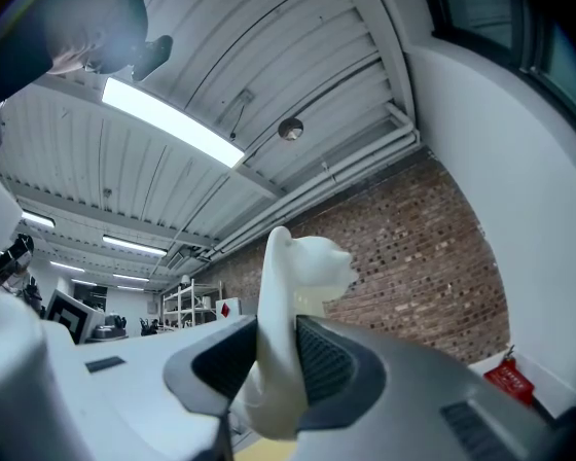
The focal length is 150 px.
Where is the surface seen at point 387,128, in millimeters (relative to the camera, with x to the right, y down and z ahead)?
(1175, -1209, 1495)

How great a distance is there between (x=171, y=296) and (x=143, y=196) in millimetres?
2662

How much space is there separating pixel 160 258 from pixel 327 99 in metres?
4.144

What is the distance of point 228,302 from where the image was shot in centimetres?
169.7

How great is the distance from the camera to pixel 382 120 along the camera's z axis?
4.664 feet

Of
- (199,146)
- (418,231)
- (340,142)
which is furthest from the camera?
(340,142)

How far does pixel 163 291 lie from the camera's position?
3936mm

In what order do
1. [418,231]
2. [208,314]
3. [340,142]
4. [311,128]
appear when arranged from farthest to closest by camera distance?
[208,314] > [340,142] > [311,128] > [418,231]

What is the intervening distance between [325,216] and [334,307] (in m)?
1.078

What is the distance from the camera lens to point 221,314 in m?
1.701

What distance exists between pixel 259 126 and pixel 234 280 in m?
2.462

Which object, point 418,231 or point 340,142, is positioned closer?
point 418,231

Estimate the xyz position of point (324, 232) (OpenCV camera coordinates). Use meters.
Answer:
(0.450, 0.018, 1.888)

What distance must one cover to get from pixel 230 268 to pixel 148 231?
1.618 m

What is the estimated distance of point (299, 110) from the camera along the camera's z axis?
49.50 inches

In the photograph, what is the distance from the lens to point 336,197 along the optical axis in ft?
6.273

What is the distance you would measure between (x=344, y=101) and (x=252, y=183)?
1286mm

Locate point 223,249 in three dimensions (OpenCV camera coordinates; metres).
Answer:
(-1.160, 0.340, 2.645)

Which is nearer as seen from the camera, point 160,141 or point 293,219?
point 160,141

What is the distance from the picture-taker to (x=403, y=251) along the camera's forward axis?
1.302m

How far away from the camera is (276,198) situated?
2032mm

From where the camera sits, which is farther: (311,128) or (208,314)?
(208,314)

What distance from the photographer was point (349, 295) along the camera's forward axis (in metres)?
1.499
